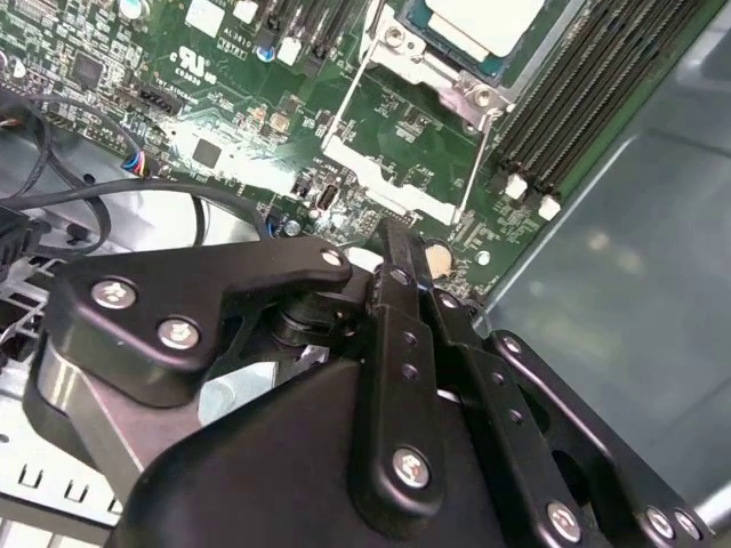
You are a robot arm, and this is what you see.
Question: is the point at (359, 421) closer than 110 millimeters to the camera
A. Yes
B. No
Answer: A

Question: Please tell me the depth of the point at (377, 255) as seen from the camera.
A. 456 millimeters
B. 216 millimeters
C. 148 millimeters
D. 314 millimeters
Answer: C

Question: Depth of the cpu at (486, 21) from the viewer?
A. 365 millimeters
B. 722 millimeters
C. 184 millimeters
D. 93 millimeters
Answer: C

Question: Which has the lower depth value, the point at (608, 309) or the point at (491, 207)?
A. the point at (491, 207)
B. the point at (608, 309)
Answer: B

